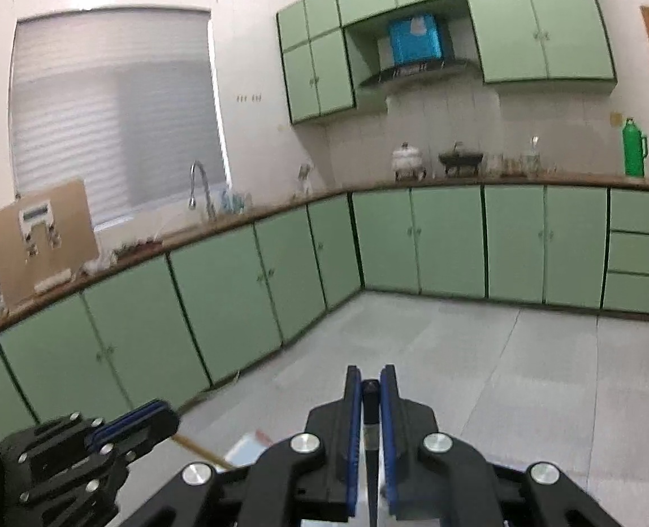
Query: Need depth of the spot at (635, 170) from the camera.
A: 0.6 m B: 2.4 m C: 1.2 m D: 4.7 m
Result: C: 1.2 m
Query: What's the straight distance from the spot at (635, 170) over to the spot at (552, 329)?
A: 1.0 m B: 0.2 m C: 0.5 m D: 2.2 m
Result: A: 1.0 m
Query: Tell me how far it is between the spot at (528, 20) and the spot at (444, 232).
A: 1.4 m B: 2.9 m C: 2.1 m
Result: A: 1.4 m
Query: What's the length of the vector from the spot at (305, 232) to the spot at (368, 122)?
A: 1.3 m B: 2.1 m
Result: A: 1.3 m
